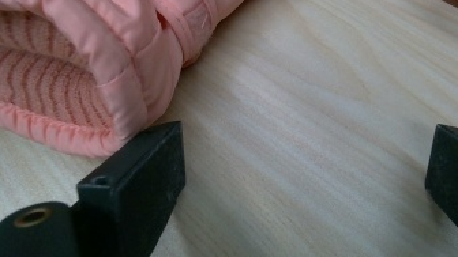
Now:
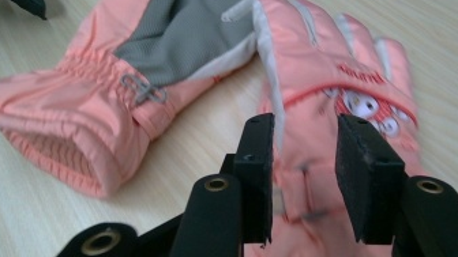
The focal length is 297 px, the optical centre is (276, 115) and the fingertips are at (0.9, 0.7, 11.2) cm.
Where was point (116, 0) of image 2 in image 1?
out of view
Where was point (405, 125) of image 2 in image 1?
out of view
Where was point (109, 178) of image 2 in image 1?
[128, 99]
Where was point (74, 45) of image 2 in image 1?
out of view
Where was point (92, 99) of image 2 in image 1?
out of view
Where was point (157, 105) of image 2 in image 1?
out of view
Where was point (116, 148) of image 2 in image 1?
[136, 43]
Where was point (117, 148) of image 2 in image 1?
[138, 44]
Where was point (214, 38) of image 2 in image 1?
out of view
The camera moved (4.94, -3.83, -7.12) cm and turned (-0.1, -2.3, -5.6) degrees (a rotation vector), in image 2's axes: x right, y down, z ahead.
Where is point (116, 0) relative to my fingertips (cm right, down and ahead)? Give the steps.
In image 1: out of view, so can't triangulate
Depth ≈ 19.1 cm
Right of the camera ≈ -10.4 cm
Down from the camera ≈ -7.5 cm
From the fingertips = (right, down, depth) - fingertips = (-10.4, -7.5, 19.1) - (0.9, 0.7, 11.2) = (-11.3, -8.2, 7.9) cm
Would the fingertips close on that exact spot? no
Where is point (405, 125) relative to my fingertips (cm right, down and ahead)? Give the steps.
In image 1: out of view, so can't triangulate
Depth ≈ 18.3 cm
Right of the camera = (x - centre x) * depth / focal length = (405 - 276) * 18.3 / 297 = 7.9 cm
Down from the camera = (y - centre y) * depth / focal length = (125 - 115) * 18.3 / 297 = 0.6 cm
From the fingertips = (right, down, depth) - fingertips = (7.9, 0.6, 18.3) - (0.9, 0.7, 11.2) = (7.0, -0.1, 7.1) cm
Would the fingertips close on that exact spot? no
